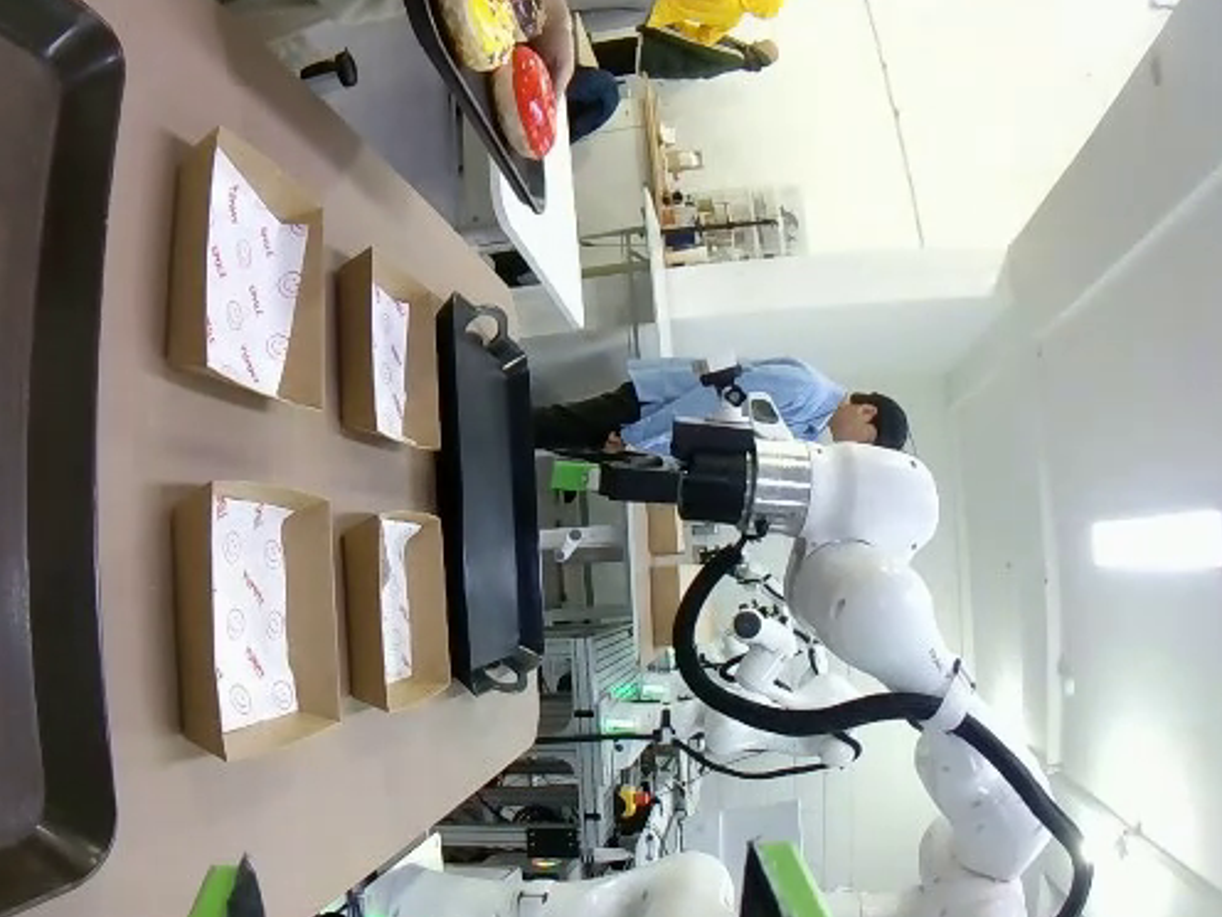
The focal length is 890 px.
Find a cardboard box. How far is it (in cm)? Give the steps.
Pixel: (309, 528)
Opposite edges: (250, 485), (263, 753)
Span in pixels = sqrt((263 - 250)^2 + (753 - 485)^2) = 268 px
Actual span: about 15.9 cm
Distance from the camera = focal length * actual span / span in pixels = 890 * 15.9 / 268 = 52.8 cm
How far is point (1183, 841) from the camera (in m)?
2.240
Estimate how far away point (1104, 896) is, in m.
2.782
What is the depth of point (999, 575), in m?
4.240
